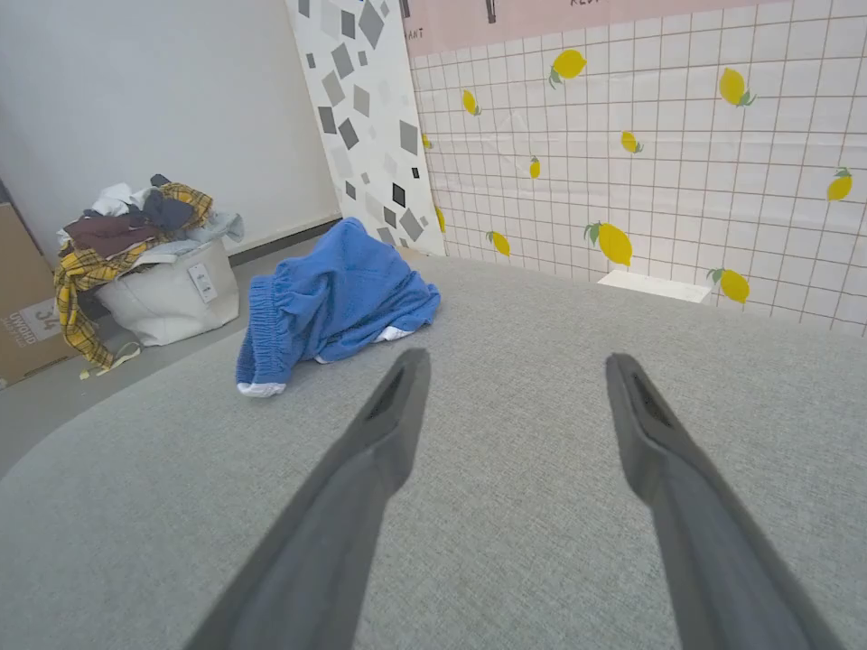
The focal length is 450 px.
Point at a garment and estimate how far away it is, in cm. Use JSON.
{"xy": [328, 303], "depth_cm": 34.5}
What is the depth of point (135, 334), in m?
1.287
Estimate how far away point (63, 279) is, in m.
1.084
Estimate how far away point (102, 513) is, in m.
0.276
